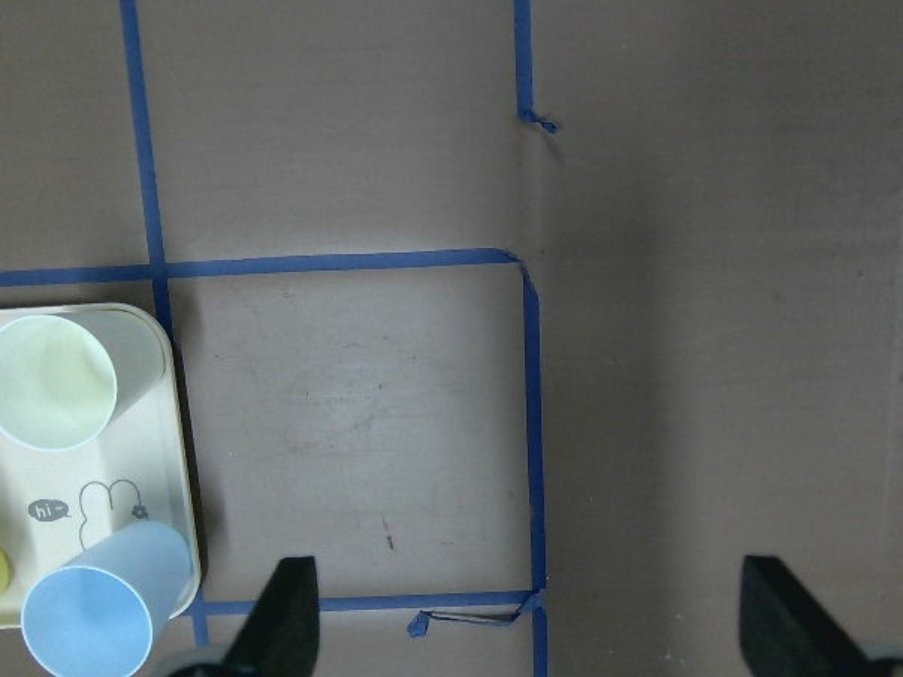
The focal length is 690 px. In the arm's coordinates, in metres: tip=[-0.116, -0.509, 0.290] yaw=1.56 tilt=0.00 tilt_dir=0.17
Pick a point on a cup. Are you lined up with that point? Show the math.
Cup: at (94, 617)
Where the gripper would land: (504, 355)
Gap right in the image ≈ -0.266 m
Gap up in the image ≈ -0.161 m
Image right, in the arm's axes = (cos(yaw), sin(yaw)) = (cos(1.56), sin(1.56)) = (0.011, 1.000)
Image up, in the arm's axes = (-sin(yaw), cos(yaw)) = (-1.000, 0.011)
Move = gap right × image right + gap up × image up = -0.266 × (0.011, 1.000) + (-0.161) × (-1.000, 0.011) = (0.158, -0.268) m
Target = tip + move = (-0.116, -0.509) + (0.158, -0.268) = (0.042, -0.777) m
Length of the move = √(0.158² + (-0.268)²) = 0.311 m
Lined up (within 0.02 m)? 0.311 ≥ 0.02, so no
